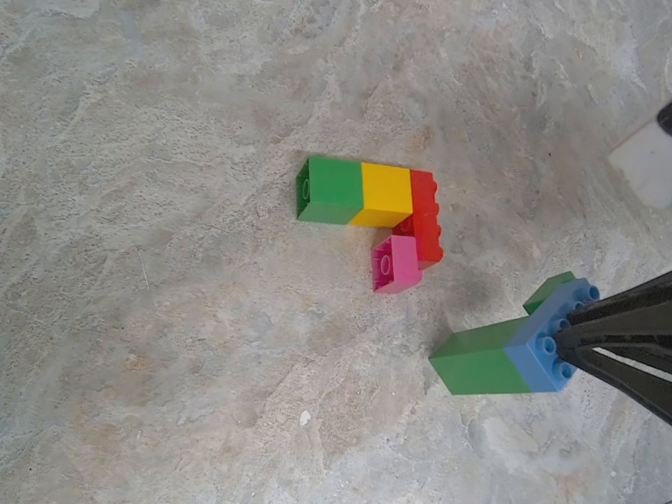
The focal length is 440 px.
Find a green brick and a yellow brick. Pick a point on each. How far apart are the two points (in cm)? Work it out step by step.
Green brick: at (330, 180), depth ≈ 29.4 cm
Yellow brick: at (388, 183), depth ≈ 30.8 cm
Offset in the image plane ≈ 4.1 cm
Depth offset = 30.8 - 29.4 = 1.4 cm
Total distance = √(offset in the image plane² + depth offset²) = √(4.1² + 1.4²) = 4.3 cm
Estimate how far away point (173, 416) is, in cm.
26.0
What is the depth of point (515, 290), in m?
0.357
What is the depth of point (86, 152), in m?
0.275
